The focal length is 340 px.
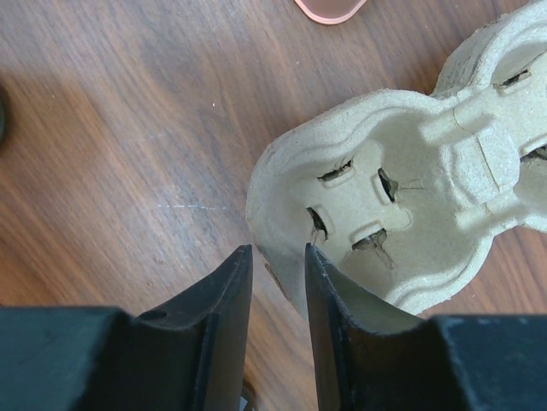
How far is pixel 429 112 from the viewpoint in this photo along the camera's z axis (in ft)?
0.474

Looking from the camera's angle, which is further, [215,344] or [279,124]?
[279,124]

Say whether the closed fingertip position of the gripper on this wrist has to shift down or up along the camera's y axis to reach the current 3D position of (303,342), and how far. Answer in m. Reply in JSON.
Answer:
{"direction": "down", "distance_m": 0.079}

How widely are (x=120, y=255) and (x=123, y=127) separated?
0.086m

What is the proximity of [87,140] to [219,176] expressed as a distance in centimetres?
8.7

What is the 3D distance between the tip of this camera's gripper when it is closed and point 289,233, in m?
0.012

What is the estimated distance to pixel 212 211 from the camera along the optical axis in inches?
8.88

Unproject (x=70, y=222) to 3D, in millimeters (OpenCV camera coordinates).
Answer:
(-141, 8, 224)

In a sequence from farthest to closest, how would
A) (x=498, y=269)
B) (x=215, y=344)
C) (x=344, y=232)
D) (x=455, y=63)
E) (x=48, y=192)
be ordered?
(x=498, y=269), (x=48, y=192), (x=344, y=232), (x=455, y=63), (x=215, y=344)

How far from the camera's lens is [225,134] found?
8.48 inches

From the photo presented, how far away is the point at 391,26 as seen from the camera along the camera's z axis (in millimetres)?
205

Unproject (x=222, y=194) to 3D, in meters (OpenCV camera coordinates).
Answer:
(-0.038, -0.011, 0.223)

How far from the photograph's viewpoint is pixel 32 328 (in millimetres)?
32

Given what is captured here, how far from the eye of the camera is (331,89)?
0.694 ft

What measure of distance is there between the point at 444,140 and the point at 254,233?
0.096m

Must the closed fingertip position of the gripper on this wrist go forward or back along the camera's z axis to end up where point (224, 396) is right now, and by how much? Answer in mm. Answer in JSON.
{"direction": "back", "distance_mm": 74}

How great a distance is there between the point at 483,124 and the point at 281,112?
0.113 metres

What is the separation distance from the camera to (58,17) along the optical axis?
19.9cm

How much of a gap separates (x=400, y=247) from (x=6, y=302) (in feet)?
0.880

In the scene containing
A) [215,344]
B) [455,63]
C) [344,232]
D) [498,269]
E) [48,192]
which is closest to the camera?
[215,344]

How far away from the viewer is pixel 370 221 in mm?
197

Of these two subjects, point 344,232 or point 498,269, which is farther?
point 498,269

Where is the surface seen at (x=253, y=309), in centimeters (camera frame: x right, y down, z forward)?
(-1.9, 7.1, 24.1)

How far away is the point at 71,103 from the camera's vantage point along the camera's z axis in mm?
209

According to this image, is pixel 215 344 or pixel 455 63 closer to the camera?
pixel 215 344

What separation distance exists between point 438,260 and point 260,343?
0.142 meters

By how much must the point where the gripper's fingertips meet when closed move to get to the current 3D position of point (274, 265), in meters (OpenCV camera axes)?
(-0.001, 0.006, 0.002)
